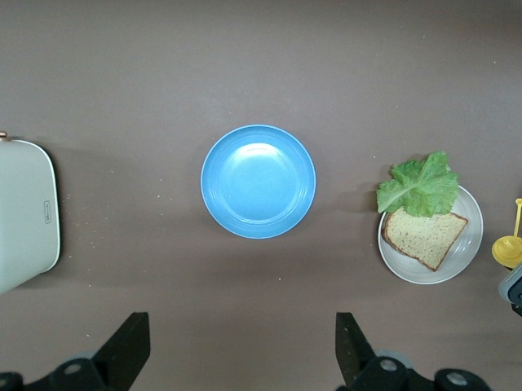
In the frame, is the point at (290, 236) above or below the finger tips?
above
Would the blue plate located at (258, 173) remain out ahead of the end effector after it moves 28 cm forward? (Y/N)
Y
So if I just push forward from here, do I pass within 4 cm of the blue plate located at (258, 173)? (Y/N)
N
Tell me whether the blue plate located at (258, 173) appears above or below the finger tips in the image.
above
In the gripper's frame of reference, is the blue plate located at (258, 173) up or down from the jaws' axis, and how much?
7.3 cm up
